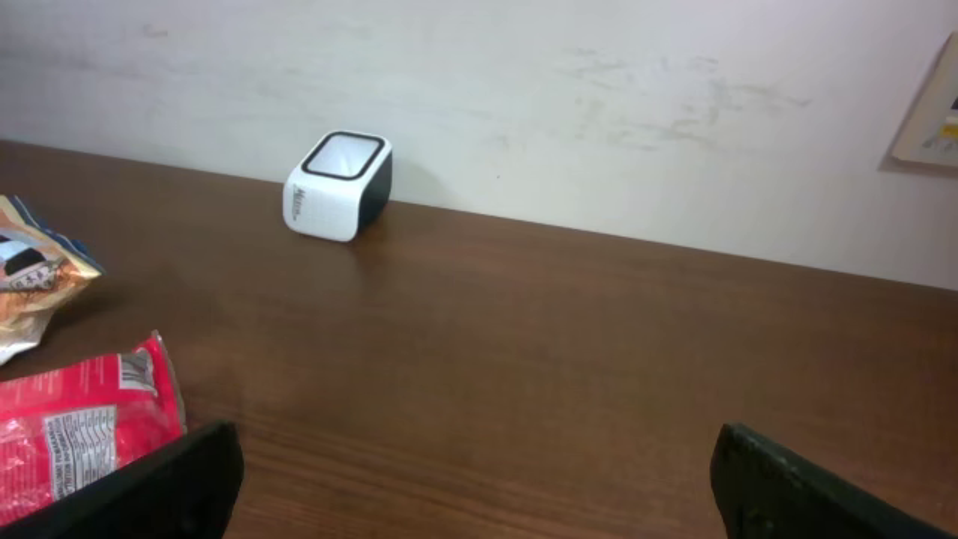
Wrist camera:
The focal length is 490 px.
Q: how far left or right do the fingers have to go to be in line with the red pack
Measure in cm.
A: 19.8 centimeters left.
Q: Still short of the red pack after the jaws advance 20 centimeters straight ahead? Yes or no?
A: No.
